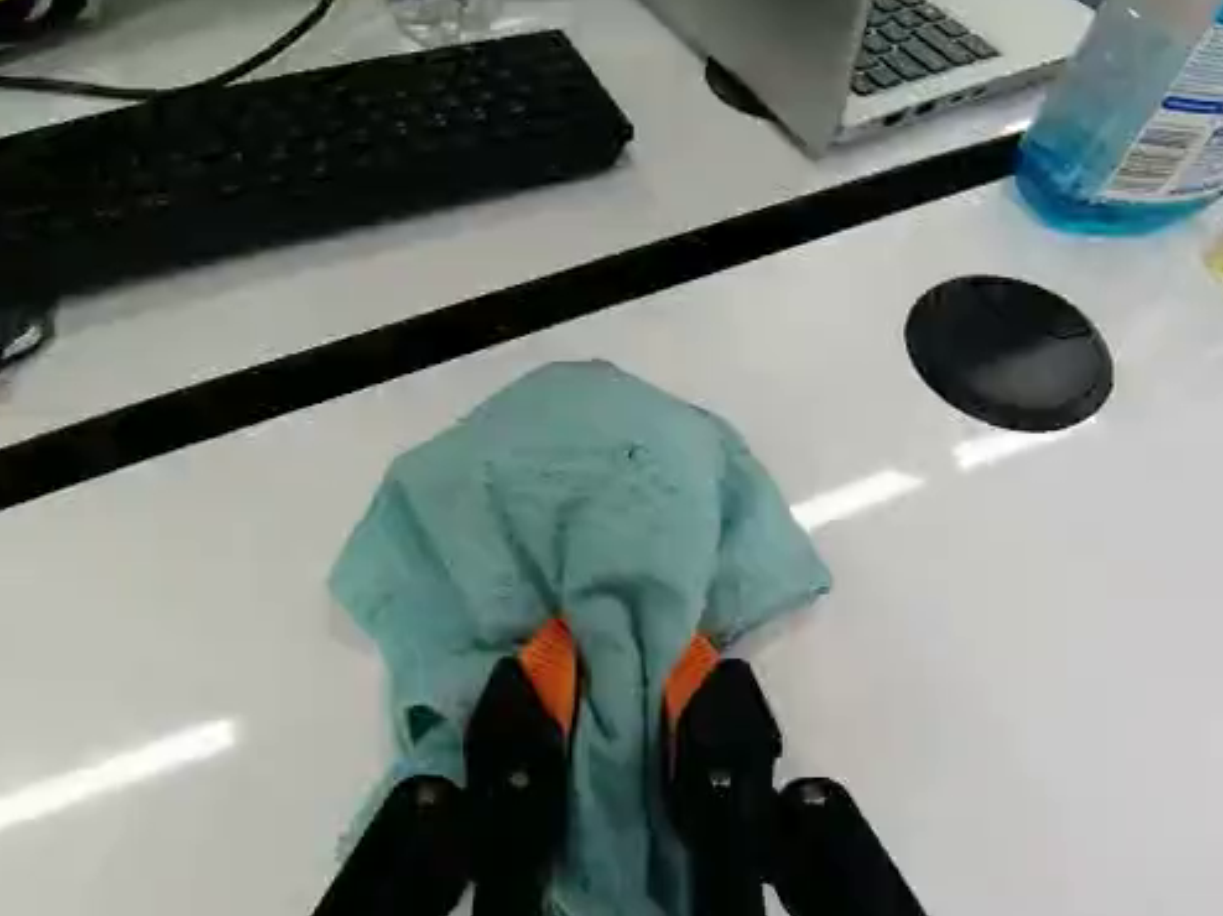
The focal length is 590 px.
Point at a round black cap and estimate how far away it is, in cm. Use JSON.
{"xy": [1011, 352], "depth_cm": 26.3}
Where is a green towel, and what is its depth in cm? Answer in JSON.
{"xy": [592, 486], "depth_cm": 15.0}
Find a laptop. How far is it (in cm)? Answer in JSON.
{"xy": [813, 23], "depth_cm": 26.5}
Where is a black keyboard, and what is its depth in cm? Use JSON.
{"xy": [221, 172], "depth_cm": 26.9}
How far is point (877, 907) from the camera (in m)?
0.099
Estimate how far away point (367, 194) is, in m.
0.274
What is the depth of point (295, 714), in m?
0.202
